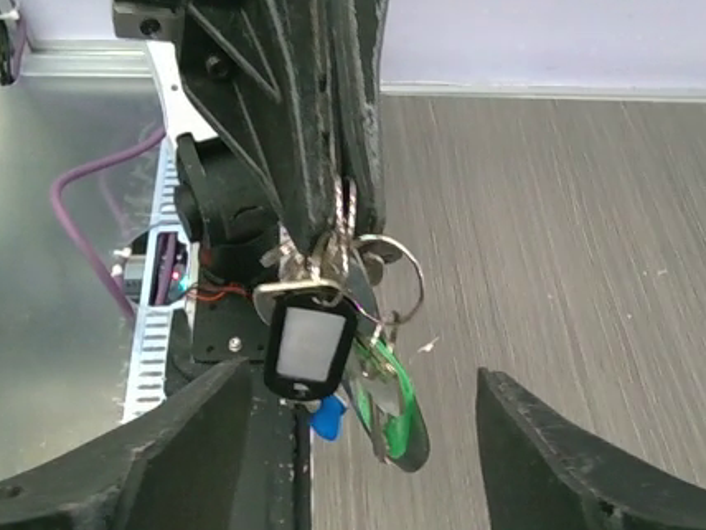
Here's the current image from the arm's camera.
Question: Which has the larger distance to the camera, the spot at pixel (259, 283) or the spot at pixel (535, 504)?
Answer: spot at pixel (259, 283)

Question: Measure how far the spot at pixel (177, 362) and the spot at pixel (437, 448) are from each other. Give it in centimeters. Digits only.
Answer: 21.5

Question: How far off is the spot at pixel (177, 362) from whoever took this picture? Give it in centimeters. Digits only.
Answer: 51.2

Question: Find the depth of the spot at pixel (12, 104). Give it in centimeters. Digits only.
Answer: 67.8

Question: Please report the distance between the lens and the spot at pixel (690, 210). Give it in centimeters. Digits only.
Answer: 64.4

